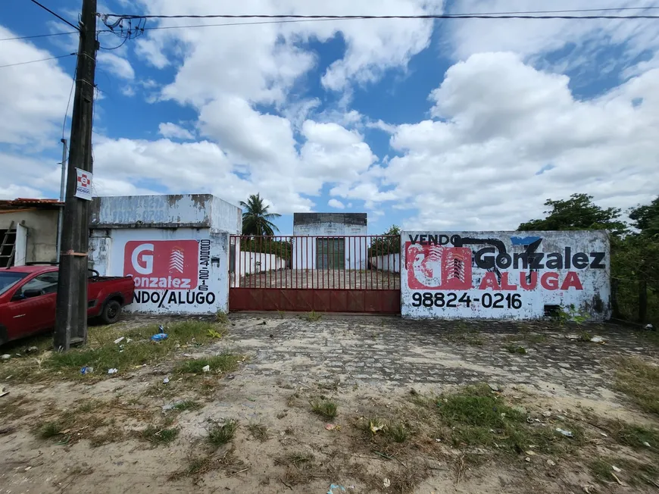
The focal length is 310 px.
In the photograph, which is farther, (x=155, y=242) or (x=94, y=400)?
(x=155, y=242)

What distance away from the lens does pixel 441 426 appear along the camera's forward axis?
2.93 metres

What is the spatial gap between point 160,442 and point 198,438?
1.02 ft

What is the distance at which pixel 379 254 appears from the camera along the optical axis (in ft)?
64.5

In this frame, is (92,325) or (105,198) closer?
(92,325)

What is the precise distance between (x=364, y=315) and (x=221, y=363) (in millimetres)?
4290

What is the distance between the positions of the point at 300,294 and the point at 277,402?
478 centimetres

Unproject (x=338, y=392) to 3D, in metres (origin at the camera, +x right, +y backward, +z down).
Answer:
(0.11, -3.67, 1.73)

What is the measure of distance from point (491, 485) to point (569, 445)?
3.30 ft

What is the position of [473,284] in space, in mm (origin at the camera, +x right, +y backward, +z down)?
(3634, -7746, 944)

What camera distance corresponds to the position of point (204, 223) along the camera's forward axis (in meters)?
8.42

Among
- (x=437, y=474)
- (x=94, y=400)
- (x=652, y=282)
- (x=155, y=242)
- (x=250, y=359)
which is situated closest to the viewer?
(x=437, y=474)

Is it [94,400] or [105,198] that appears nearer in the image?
[94,400]

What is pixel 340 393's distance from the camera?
363 centimetres

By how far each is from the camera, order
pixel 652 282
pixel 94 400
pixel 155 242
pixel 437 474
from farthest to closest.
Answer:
pixel 155 242 → pixel 652 282 → pixel 94 400 → pixel 437 474

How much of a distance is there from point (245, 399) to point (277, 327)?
335cm

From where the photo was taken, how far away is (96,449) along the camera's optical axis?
2.58 meters

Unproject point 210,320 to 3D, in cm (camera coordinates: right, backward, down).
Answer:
(-294, -759, 180)

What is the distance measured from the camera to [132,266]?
8672 millimetres

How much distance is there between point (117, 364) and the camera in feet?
14.7

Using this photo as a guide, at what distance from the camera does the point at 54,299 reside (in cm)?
565

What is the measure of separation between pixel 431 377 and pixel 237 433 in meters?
2.57

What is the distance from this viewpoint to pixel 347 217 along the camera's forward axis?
24.8m
